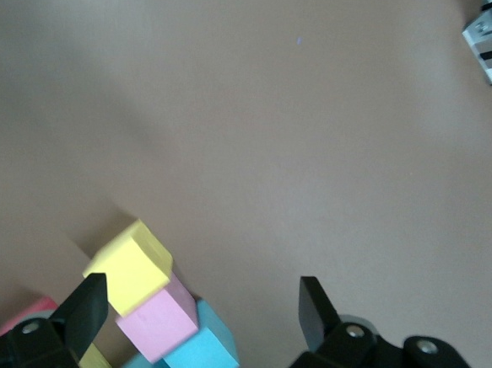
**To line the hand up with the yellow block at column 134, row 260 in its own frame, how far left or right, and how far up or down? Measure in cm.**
left: 7.8 centimetres, down: 4.0 centimetres

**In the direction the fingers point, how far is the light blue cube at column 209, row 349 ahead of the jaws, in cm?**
16.5 centimetres

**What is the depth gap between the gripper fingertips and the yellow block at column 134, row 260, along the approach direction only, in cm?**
15.2 centimetres

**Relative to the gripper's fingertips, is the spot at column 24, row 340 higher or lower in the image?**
lower

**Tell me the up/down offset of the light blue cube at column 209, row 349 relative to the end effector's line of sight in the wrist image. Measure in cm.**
down: 14.1 centimetres

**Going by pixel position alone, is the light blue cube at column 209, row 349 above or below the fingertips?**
below

